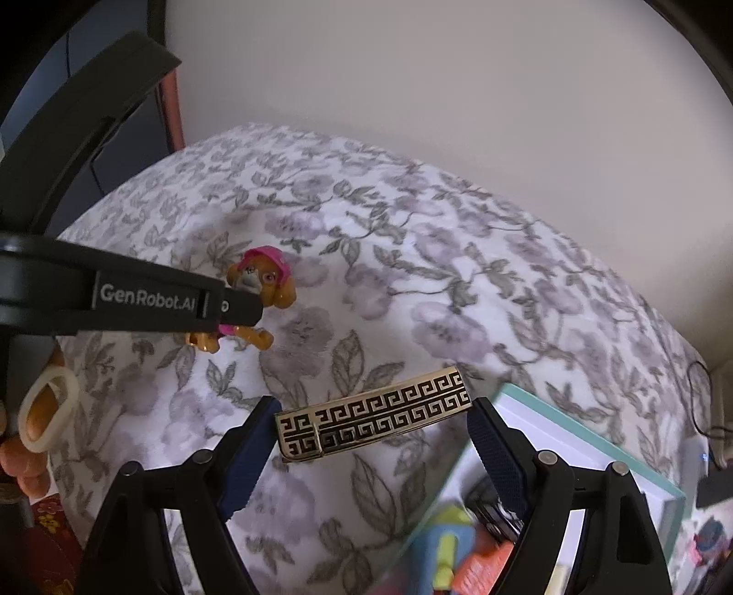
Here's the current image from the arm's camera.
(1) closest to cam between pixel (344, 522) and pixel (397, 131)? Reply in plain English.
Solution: Looking at pixel (344, 522) and pixel (397, 131), what sits nearer the lens is pixel (344, 522).
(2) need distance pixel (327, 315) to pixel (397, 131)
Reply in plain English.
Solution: distance from pixel (327, 315) to pixel (397, 131) is roughly 404 mm
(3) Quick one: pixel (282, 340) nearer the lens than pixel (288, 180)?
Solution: Yes.
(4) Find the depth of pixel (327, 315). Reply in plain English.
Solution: The distance between the lens and pixel (327, 315) is 234 mm.
